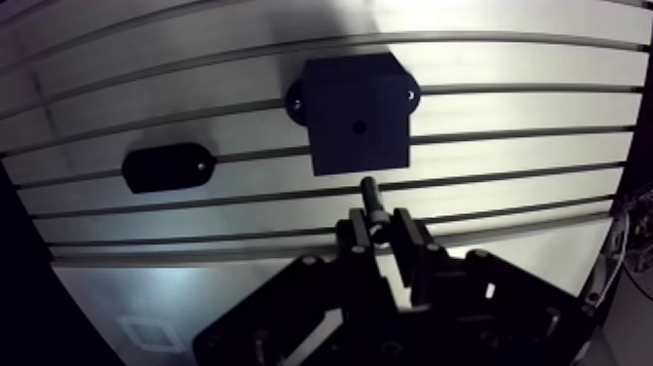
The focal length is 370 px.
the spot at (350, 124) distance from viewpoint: 10.3 inches.
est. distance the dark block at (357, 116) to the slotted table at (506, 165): 7.9 inches.
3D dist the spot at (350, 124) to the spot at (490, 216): 9.3 inches.
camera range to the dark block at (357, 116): 10.2 inches.
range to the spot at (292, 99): 12.5 inches.
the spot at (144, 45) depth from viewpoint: 11.6 inches.
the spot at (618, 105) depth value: 12.1 inches.
